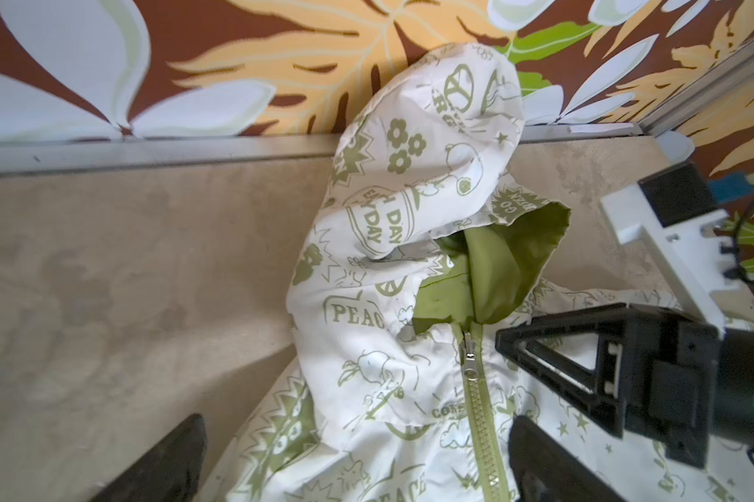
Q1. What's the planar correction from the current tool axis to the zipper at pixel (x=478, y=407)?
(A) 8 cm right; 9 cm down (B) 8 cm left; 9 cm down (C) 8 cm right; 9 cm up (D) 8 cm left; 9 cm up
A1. A

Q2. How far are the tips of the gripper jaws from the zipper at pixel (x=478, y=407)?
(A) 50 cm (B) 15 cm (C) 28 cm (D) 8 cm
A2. B

